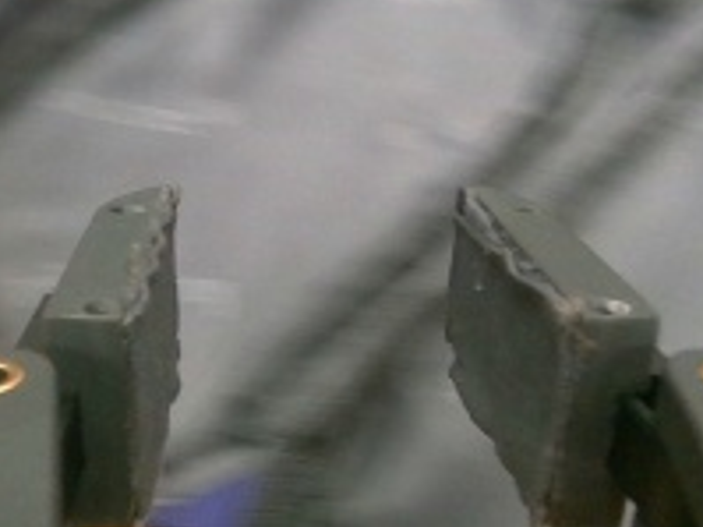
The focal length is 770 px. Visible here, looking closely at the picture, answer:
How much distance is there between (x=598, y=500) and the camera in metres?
0.083

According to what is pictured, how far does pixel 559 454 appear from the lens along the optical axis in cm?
8.1

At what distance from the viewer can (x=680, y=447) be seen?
7.2 cm

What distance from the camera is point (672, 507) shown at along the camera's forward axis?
7.3 cm
